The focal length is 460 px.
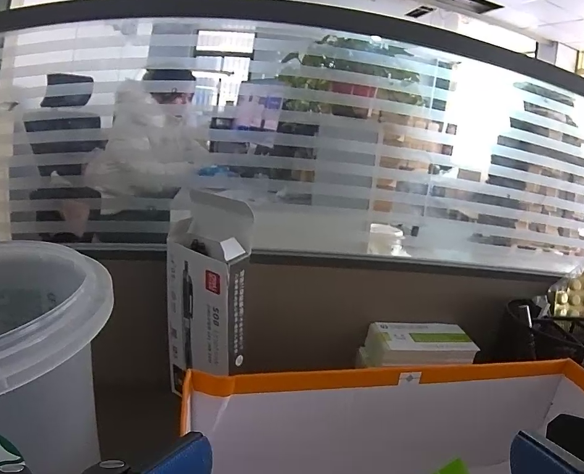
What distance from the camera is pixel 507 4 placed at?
393.3 cm

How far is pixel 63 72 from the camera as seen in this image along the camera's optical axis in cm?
34.9

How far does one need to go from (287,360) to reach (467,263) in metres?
0.200

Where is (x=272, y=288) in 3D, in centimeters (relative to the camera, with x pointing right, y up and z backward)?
(-1.8, -4.6, -41.2)

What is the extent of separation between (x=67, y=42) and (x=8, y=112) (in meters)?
0.080

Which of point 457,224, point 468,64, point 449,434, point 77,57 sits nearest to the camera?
point 449,434

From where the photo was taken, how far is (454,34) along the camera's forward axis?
0.372m

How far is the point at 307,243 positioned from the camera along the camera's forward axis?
1.354 feet

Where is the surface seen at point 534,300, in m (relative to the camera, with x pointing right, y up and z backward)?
(0.245, -0.058, -0.418)

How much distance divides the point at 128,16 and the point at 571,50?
5822 millimetres

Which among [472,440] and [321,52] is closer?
[472,440]

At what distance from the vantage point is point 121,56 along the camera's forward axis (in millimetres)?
352

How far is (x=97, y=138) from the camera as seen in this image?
36.8cm

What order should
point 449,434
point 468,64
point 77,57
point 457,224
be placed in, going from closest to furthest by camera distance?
point 449,434, point 77,57, point 468,64, point 457,224

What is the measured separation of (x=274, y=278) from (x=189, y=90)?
180 mm

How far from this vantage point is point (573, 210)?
0.430m

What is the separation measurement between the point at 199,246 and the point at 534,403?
0.291 metres

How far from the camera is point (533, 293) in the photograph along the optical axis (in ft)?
1.437

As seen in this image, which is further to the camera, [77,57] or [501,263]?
[501,263]

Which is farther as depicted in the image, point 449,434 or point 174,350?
point 174,350

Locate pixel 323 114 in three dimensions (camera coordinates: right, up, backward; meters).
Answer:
(0.024, 0.105, -0.384)

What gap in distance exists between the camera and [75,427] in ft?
0.622

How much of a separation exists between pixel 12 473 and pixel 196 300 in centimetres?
27.7
